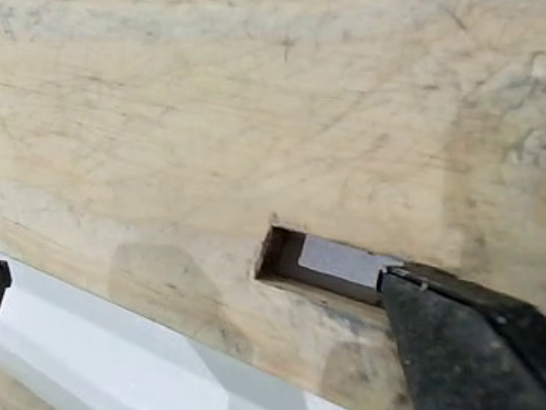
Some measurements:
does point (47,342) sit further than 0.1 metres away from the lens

Yes.

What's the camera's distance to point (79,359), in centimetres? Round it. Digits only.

14

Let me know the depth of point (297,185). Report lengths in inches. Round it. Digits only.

4

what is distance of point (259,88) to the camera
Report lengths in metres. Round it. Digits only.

0.12

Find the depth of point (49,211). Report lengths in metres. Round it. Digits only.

0.13

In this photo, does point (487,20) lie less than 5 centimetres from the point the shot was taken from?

No.

